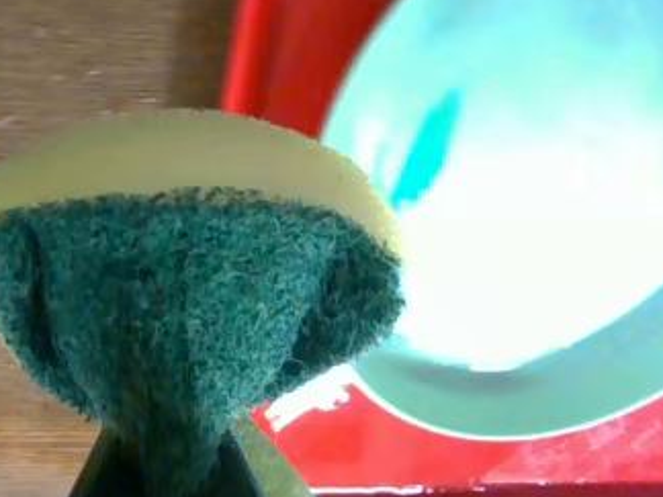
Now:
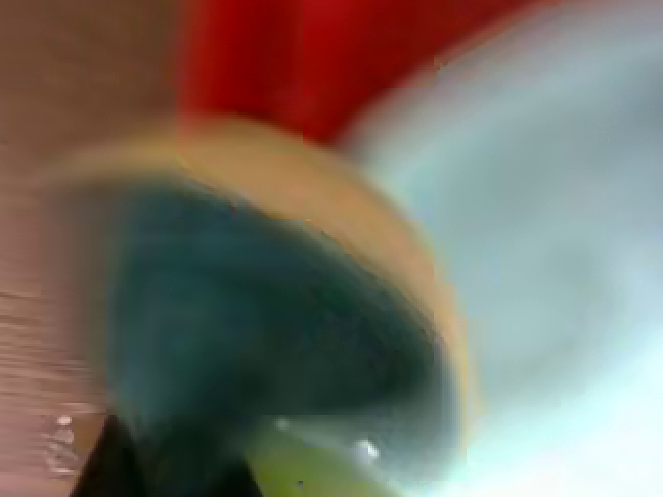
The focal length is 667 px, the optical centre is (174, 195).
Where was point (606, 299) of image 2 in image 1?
[479, 33]
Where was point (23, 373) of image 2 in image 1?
[97, 112]
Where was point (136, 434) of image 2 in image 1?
on the gripper
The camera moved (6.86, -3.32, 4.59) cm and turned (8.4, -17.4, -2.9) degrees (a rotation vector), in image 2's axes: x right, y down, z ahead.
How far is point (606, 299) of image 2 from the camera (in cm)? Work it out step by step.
In image 1: (479, 33)
Lens distortion: small
Corrected for the turn = (479, 33) rotated by (-8.4, 17.4, 2.9) degrees = (768, 135)
Parallax in y = 135 - 299 = -164 px
Pixels from centre = 135 - 195 = -60 px
Depth = (focal length * move down - pixels from centre * move ahead) / parallax = (667 * (-3.32) - (-60) * 4.59) / (-164) = (-2214.44 - (-275.4)) / (-164) = -1939.04 / (-164) = 11.8 cm
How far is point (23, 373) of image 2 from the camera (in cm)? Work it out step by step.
In image 1: (97, 112)
Lens distortion: small
Corrected for the turn = (97, 112) rotated by (-8.4, 17.4, 2.9) degrees = (303, 212)
Parallax in x = 303 - 23 = 280 px
Pixels from centre = 303 - 174 = 129 px
Depth = (focal length * move right - pixels from centre * move ahead) / parallax = (667 * 6.86 - 129 * 4.59) / 280 = (4575.62 - 592.11) / 280 = 3983.51 / 280 = 14.2 cm
